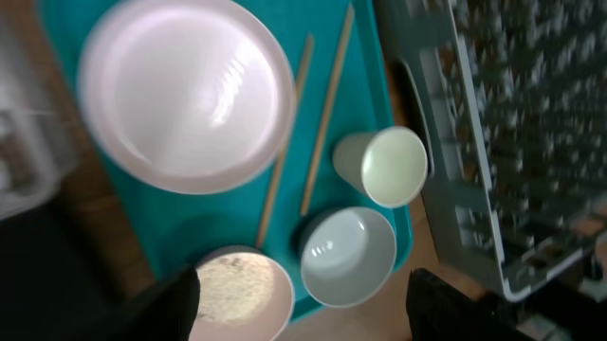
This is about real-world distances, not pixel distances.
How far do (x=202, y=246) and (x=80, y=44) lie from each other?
0.22m

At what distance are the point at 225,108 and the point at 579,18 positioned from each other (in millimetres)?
513

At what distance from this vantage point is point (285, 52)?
0.33 metres

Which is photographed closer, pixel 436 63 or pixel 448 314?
pixel 448 314

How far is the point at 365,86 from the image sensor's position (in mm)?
365

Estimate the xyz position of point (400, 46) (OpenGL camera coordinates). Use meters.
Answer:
(0.107, 0.139, -0.341)

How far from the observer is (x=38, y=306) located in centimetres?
28.8

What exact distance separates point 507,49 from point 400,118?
7.16 inches

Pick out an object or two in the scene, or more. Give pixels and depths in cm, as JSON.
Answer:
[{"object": "cup", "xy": [385, 166], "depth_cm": 30.4}, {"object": "plate", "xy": [185, 90], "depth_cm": 29.9}, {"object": "empty bowl", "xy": [350, 256], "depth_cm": 39.8}]

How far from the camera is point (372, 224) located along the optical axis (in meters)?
0.38

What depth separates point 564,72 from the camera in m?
0.45

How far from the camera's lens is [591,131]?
1.580ft

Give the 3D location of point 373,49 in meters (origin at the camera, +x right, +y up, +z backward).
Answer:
(0.078, 0.139, -0.350)

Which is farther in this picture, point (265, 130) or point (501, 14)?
point (501, 14)

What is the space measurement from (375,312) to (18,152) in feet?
1.47

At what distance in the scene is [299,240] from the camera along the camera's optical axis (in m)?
0.37

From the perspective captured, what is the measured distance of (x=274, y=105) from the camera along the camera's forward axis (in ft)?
1.07

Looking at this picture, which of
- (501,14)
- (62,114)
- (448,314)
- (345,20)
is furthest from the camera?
(501,14)
